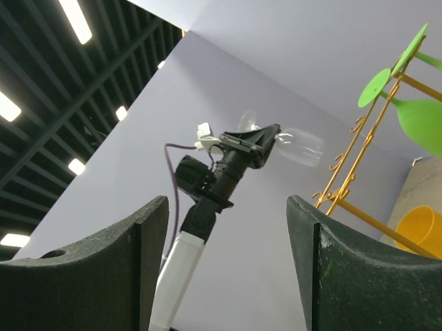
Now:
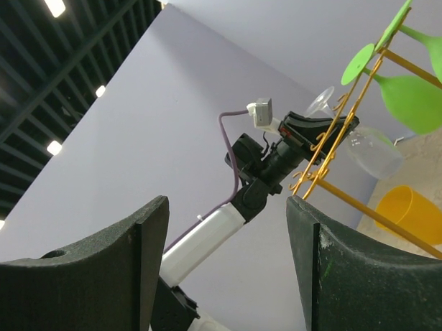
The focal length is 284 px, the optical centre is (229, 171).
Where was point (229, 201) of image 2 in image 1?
moved
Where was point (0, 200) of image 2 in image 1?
[25, 216]
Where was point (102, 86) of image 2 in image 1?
[122, 107]
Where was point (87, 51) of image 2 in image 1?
[109, 74]
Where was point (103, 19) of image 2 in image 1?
[126, 44]
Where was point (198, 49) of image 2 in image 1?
[217, 73]
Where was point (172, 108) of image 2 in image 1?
[191, 129]
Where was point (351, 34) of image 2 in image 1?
[366, 57]
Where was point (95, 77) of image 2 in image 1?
[115, 98]
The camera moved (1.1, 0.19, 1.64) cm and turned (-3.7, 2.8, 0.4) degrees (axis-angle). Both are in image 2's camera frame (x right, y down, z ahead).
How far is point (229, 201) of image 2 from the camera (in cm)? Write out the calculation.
Same point in image 1: it moved, so can't triangulate
Depth: about 53.1 cm
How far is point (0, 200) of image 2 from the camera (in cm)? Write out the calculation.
Same point in image 1: (25, 216)
Lens distortion: small
Without the rotation = (25, 216) rotated by (3.7, -2.8, -0.4) degrees = (5, 200)
Disparity in x = 5 - 0 = 5 px, too small to triangulate
Depth: about 259.3 cm
